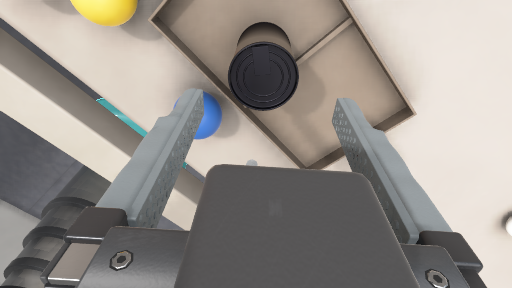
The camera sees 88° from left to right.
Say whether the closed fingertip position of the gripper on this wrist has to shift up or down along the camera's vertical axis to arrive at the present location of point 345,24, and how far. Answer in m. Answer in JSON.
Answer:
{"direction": "up", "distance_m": 0.101}

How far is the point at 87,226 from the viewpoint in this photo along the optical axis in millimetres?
72

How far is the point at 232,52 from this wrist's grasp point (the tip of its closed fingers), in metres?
0.166

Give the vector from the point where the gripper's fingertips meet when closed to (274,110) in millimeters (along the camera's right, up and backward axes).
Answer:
(16, 20, -181)

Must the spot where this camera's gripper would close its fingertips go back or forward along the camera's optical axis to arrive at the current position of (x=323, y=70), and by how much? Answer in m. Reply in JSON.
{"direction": "forward", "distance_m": 0.150}

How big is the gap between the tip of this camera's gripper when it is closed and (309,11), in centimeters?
17.0

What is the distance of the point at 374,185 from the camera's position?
4.11 inches

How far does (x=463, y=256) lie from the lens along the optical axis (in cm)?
7.2

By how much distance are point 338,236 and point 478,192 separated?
51.7 cm

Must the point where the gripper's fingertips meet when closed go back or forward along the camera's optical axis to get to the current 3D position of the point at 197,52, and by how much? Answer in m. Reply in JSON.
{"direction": "forward", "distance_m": 0.142}

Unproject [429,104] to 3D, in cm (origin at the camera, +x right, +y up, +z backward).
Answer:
(22.1, 5.0, -34.1)

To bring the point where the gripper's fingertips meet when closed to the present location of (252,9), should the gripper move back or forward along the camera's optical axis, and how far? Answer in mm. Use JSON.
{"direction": "forward", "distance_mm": 115}

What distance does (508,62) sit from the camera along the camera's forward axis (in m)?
0.309

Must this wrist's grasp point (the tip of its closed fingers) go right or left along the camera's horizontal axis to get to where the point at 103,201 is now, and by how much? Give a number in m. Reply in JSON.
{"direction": "left", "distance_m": 0.056}

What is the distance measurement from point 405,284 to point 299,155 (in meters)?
0.357

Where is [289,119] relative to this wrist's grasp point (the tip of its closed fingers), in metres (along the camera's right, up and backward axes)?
(0.036, 0.009, -0.188)

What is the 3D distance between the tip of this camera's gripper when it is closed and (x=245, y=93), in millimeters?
82

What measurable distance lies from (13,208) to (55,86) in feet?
5.416

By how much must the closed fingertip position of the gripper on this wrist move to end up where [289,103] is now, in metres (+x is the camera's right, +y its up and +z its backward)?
(0.035, 0.028, -0.175)

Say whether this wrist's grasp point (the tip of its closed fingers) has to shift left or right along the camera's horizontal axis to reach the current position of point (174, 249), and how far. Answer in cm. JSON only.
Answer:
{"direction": "left", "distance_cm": 2.6}
